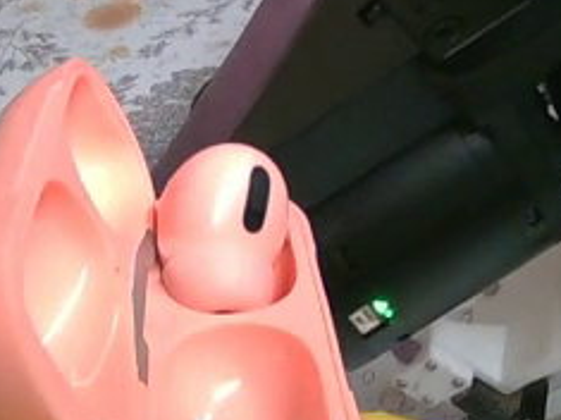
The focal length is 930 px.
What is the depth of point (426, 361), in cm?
26.0
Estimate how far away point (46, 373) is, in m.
0.067
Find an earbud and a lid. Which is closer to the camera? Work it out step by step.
Earbud: at (223, 208), depth ≈ 10.1 cm
Lid: at (20, 328), depth ≈ 6.6 cm
Comparison: 6.6 < 10.1
Closer: lid
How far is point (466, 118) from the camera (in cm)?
17.6
